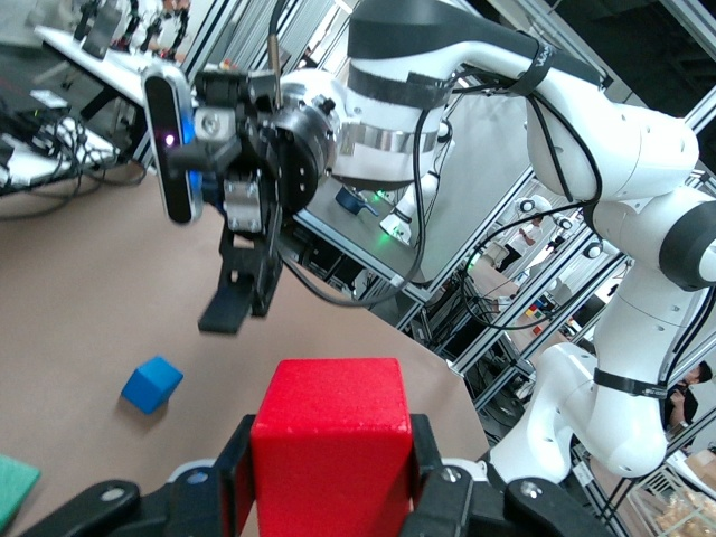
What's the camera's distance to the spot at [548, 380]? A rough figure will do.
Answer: 77 cm
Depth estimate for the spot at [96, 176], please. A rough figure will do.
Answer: 91 cm
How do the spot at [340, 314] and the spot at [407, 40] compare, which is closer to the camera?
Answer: The spot at [407, 40]
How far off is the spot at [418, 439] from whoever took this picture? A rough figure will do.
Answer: 14 cm
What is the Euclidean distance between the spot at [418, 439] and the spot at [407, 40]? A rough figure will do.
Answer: 32 cm
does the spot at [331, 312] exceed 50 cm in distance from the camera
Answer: Yes
